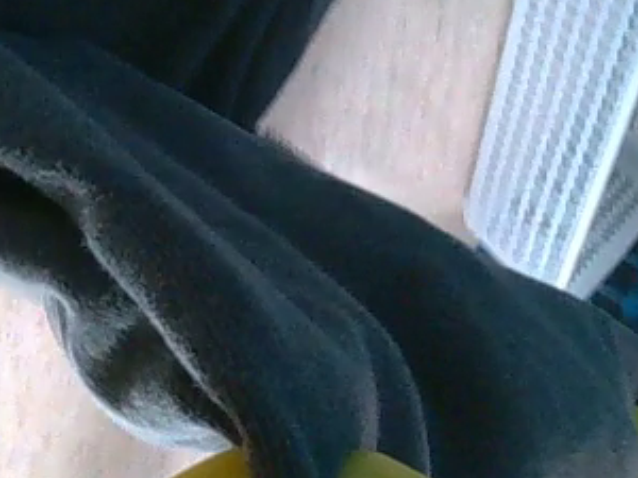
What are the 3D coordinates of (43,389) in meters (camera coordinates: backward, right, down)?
(-0.353, -0.118, 0.064)

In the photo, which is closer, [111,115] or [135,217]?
[135,217]

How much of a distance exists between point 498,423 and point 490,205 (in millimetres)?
469

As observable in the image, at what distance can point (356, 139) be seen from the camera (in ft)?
1.507

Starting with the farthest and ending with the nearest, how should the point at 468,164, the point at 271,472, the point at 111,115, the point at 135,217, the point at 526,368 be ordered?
the point at 468,164 > the point at 111,115 > the point at 526,368 > the point at 135,217 > the point at 271,472

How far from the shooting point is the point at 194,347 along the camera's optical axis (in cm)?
9.4

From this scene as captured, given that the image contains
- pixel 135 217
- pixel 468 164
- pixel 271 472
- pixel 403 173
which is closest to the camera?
pixel 271 472

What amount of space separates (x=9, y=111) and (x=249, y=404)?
0.083 m

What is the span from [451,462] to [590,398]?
0.142 feet

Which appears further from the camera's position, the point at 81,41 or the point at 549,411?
the point at 81,41

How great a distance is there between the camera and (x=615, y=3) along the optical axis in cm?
44.9

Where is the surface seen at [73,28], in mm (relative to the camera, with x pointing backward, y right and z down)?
(-250, -76, -65)

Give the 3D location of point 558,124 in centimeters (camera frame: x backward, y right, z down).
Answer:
(-52.1, 15.0, -7.2)

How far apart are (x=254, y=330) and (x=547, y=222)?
493 mm

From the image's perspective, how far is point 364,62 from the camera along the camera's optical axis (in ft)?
1.389

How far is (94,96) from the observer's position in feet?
0.727

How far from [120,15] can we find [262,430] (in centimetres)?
20.8

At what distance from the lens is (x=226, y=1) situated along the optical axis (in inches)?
11.17

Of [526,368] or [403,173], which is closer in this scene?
[526,368]

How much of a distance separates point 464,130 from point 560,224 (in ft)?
0.301

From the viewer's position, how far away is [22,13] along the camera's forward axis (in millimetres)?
235

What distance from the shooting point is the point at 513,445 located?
0.162 metres

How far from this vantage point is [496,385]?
164 millimetres
